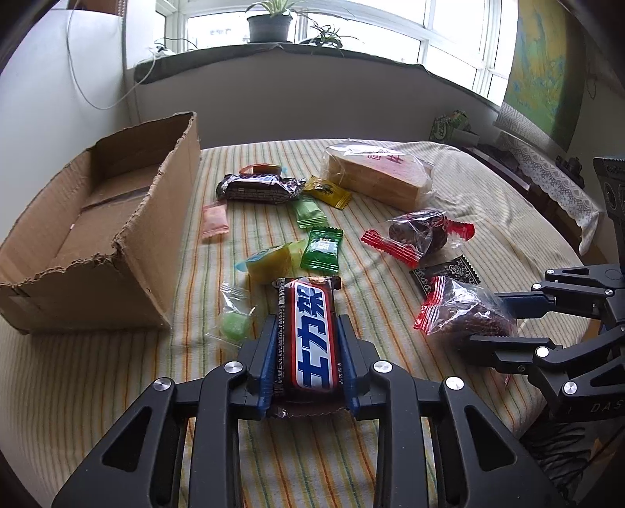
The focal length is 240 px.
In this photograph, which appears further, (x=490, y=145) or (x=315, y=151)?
(x=490, y=145)

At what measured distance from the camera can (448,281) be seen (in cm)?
12.6

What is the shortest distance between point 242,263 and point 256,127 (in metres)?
0.646

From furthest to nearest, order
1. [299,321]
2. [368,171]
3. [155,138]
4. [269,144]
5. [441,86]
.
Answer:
[441,86] > [269,144] > [155,138] > [368,171] > [299,321]

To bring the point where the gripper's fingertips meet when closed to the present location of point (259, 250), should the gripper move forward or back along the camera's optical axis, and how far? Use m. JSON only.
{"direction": "forward", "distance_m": 0.035}

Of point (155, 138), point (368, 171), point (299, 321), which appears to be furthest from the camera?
point (155, 138)

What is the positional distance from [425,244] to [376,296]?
0.048 metres

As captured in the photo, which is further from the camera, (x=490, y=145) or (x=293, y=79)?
(x=490, y=145)

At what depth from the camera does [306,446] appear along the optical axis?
0.082m

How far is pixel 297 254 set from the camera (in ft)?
0.522

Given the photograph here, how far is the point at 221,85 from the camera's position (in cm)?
51.8

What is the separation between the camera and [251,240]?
0.172 m

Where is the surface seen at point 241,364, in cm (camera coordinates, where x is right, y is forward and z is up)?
(-2.4, 7.9, -3.8)

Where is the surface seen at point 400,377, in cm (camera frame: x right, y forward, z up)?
(3.1, 7.0, -4.0)

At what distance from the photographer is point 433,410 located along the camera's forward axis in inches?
2.41

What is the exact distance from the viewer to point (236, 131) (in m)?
0.635

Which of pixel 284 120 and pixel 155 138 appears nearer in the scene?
pixel 155 138

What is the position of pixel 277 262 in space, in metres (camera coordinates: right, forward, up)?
(-0.017, 0.132, -0.001)

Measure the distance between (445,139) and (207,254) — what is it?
0.964 metres

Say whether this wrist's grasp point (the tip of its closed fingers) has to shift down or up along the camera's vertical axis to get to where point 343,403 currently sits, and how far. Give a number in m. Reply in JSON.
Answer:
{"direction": "down", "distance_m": 0.025}

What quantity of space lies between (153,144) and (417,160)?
32.5 cm

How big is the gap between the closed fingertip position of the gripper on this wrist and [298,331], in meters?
0.029

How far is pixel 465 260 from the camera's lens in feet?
0.511

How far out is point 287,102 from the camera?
1.997 feet

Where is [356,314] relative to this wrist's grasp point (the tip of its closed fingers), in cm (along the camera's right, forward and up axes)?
(2.8, 0.3, 0.3)

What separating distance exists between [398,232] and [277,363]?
0.119 m

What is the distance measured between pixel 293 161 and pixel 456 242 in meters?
0.201
